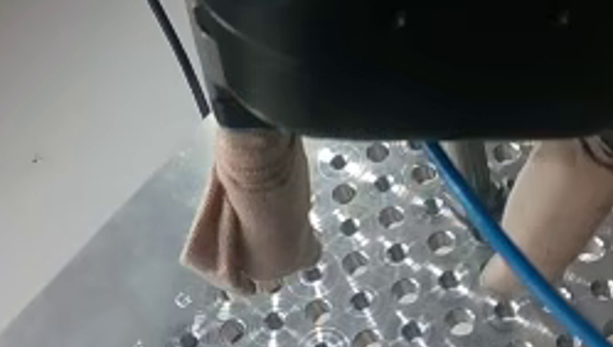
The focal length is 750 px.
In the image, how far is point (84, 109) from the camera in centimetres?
136.2

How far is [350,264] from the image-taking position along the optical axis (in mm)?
240

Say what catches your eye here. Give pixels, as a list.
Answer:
- blue cable (592, 335)

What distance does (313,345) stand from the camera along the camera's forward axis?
22.6cm

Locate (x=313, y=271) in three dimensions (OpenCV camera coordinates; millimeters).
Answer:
(2, 32, 242)

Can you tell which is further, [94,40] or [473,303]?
[94,40]

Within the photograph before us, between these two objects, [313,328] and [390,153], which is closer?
[313,328]

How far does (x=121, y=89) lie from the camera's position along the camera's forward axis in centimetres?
136.5

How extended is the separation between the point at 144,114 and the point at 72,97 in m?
0.163

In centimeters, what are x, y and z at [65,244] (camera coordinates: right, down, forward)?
(-37.3, 11.2, 119.5)

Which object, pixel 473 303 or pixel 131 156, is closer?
pixel 473 303

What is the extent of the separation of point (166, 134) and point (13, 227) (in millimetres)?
283

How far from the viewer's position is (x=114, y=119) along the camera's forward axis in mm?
1328

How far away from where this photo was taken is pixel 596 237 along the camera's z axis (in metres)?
0.219

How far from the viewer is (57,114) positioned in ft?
4.507

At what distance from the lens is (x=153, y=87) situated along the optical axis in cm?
134.8

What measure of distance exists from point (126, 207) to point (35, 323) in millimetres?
50

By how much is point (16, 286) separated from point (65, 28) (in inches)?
22.35
